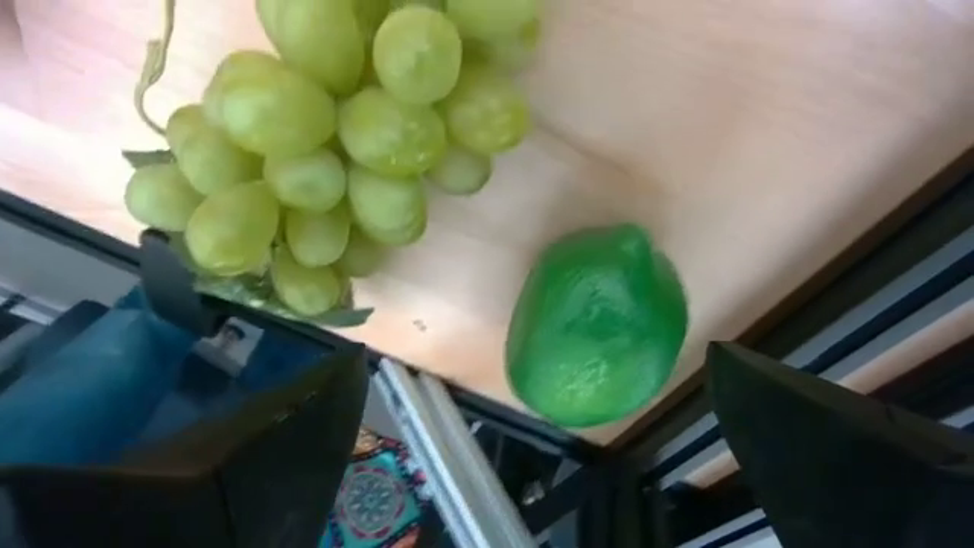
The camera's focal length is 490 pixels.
Prompt: If a marble started at the green grapes at (326, 130) and rolled straight toward the right edge of the photo, would it cross the photo's centre line?
Response: yes

Prompt: In a mirror-image copy of the picture, is the green grapes at (326, 130) farther right than the green lime?
Response: yes

Prompt: If a horizontal line sweeps down the photo from its top edge, which would it touch first, the green grapes at (326, 130) or the green lime?
Response: the green grapes

